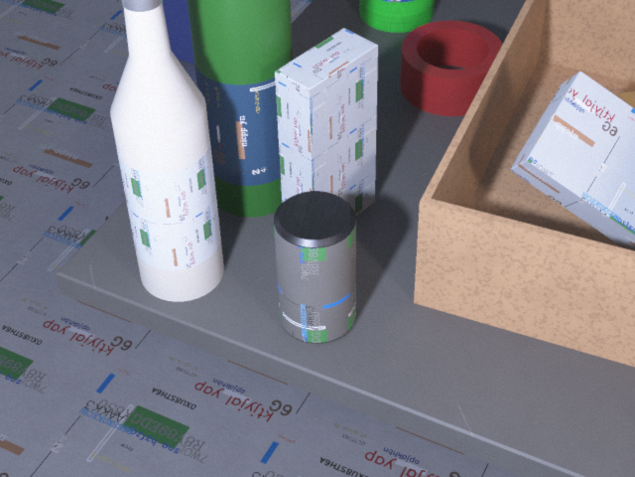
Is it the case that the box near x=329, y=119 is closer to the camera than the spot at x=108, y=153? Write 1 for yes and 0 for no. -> 1
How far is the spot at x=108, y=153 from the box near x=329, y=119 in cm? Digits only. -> 128.8
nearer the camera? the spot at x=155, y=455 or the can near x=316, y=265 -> can near x=316, y=265
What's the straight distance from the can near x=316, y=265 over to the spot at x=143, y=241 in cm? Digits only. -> 16.4
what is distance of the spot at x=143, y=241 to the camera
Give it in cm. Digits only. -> 95.9
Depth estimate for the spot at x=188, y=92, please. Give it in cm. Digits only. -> 87.4
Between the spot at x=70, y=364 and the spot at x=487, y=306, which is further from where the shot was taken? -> spot at x=70, y=364
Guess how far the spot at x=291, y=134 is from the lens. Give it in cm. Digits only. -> 97.0
